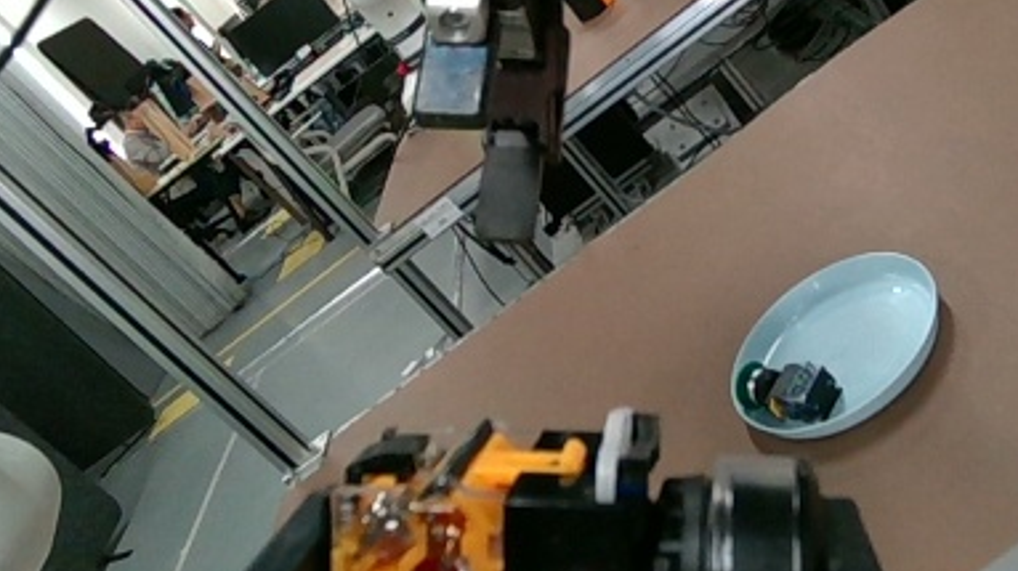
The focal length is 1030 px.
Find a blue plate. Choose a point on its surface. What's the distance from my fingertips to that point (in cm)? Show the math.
Where the fingertips would meet: at (587, 543), depth ≈ 16.4 cm
Blue plate: at (862, 314), depth ≈ 81.4 cm
Ahead = object depth - fingertip depth = 81.4 - 16.4 = 65.0 cm
Right of the fingertips ≈ 17.4 cm
Down from the fingertips ≈ 5.6 cm
Straight-line distance = sqrt(ahead^2 + right^2 + down^2) = sqrt(65.0^2 + 17.4^2 + 5.6^2) = 67.5 cm
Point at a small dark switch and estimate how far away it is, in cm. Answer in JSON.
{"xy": [798, 389], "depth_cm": 76.5}
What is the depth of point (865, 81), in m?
1.18
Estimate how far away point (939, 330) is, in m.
0.76
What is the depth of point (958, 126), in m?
0.97
